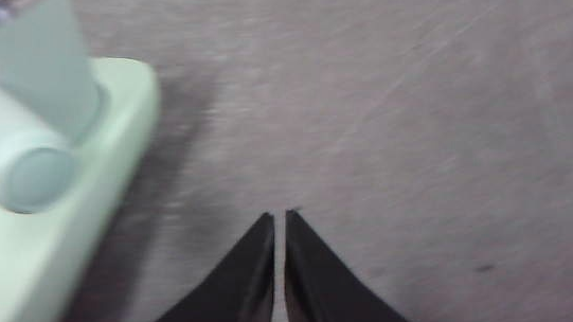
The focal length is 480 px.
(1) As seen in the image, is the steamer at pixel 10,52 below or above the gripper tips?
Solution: In the image, the steamer at pixel 10,52 is above the gripper tips.
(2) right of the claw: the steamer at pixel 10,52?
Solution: No
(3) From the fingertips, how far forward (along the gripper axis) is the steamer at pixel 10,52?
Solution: 0.12m along the approach axis.
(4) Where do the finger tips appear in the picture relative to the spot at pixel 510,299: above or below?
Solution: The finger tips appear above the spot at pixel 510,299 in the picture.
